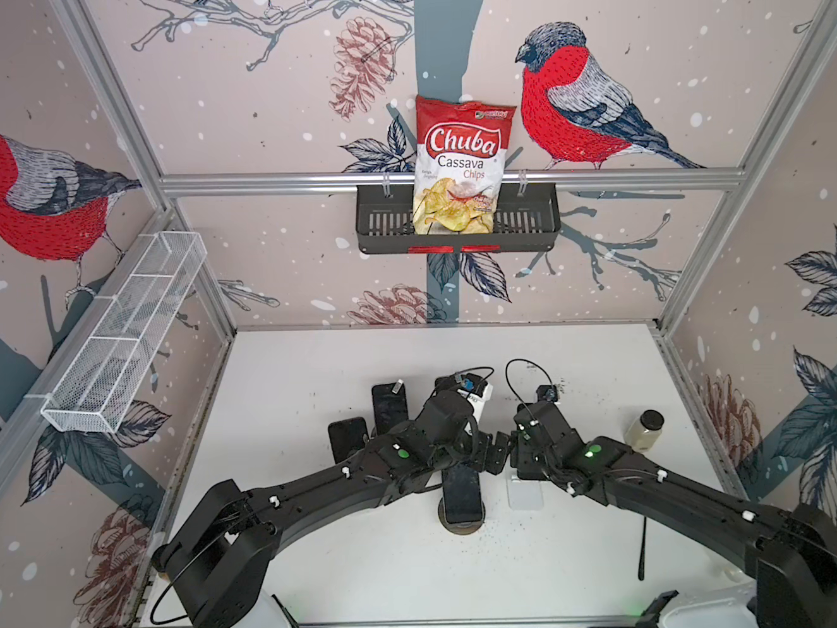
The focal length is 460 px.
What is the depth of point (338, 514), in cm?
53.1
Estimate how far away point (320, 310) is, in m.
1.239
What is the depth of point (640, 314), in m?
1.255
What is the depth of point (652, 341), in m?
1.212
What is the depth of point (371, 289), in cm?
119.6
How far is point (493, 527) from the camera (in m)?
0.886
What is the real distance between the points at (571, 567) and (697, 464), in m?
0.381
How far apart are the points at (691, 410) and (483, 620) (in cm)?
68.8
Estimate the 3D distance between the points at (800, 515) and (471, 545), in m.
0.534
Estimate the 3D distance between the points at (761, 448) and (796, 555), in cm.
60.7
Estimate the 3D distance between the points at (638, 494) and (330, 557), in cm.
56.9
